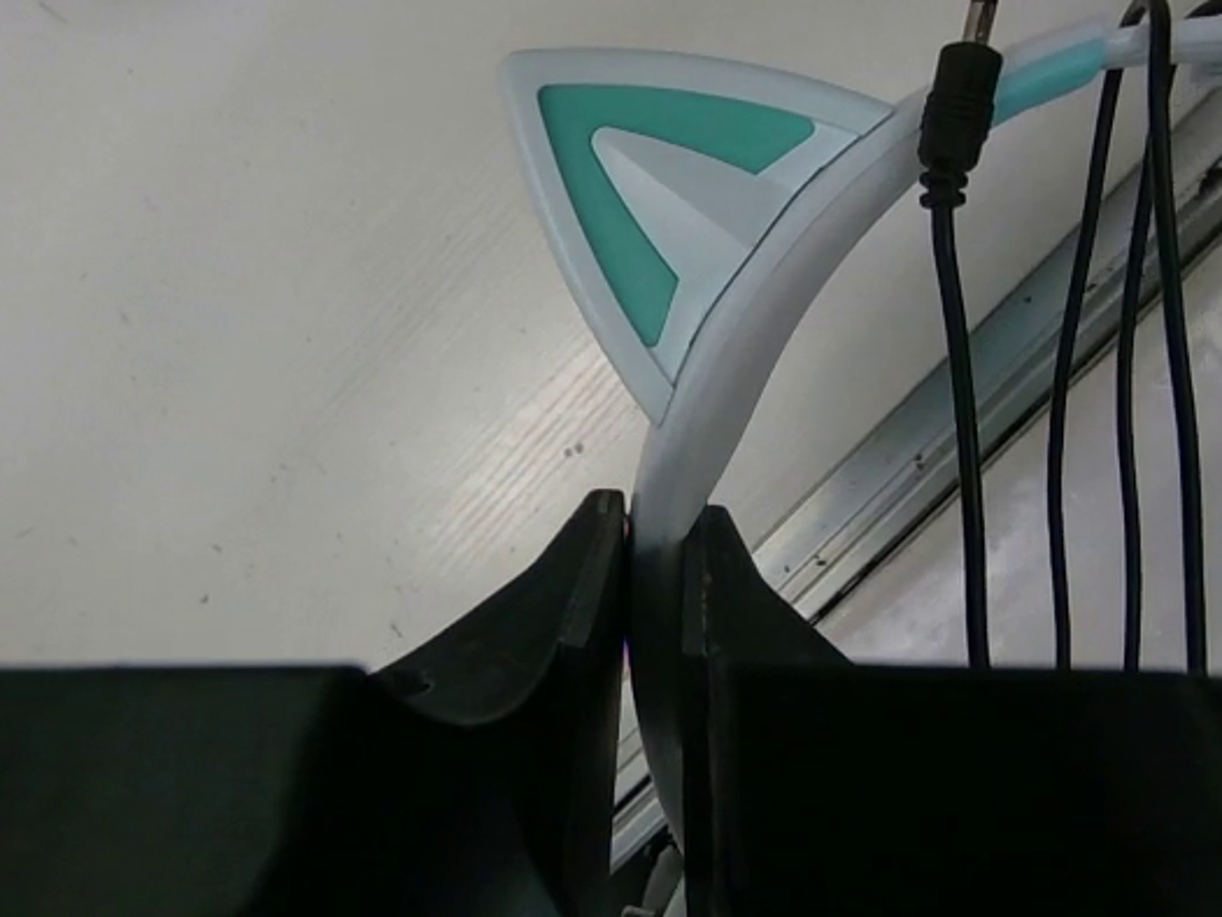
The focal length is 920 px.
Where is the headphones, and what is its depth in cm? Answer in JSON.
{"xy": [704, 189], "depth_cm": 12.0}
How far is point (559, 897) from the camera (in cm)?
6.7
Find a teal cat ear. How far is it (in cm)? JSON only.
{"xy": [666, 159], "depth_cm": 12.0}
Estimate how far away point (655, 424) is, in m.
0.12
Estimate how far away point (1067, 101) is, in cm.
35.2
